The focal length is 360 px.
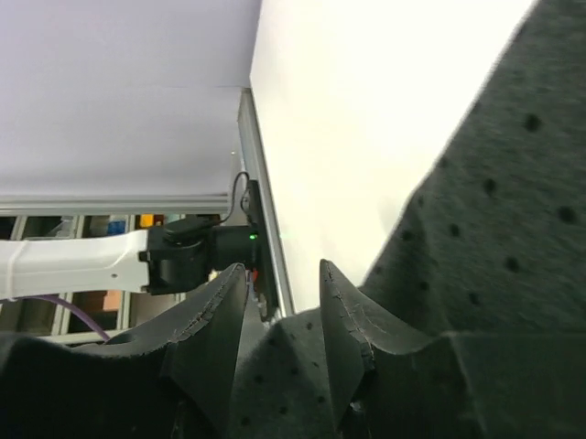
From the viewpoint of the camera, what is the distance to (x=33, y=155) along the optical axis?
669mm

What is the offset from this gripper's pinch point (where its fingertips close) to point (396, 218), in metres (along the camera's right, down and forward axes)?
(0.058, -0.021, 0.040)

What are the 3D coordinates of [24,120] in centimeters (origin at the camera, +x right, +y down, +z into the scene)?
(-45.6, -17.2, 60.3)

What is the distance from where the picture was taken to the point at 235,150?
29.59 inches

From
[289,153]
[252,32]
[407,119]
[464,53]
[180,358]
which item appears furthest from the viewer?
[252,32]

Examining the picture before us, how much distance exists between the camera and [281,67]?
1.343 ft

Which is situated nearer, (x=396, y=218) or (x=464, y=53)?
(x=464, y=53)

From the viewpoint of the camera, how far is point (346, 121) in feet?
0.808

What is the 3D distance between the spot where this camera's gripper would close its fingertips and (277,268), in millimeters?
272

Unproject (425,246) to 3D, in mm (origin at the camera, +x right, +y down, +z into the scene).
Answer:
(53, 10, 147)

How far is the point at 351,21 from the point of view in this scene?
0.236 meters

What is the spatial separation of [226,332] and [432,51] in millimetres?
145

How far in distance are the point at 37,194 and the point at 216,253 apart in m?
0.532

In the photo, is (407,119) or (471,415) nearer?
(471,415)

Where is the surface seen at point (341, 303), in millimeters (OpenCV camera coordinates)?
(12, 22, 97)

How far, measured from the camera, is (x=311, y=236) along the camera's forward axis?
319mm

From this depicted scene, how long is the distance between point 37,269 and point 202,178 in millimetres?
451

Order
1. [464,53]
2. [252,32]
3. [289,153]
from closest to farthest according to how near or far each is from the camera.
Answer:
[464,53] < [289,153] < [252,32]

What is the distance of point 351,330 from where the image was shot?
0.078 m

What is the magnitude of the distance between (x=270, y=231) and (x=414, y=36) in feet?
1.003

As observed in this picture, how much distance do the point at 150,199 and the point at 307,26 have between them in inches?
21.81

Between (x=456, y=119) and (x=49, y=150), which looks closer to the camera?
(x=456, y=119)

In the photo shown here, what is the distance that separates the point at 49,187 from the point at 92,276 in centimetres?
45.7

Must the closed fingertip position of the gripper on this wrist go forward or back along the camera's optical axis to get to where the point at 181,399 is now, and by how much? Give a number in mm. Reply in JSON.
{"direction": "back", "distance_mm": 82}

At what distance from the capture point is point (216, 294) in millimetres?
104

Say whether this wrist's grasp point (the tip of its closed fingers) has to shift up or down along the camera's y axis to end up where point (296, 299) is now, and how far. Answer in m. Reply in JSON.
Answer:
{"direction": "down", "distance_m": 0.058}

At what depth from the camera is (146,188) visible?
803 millimetres
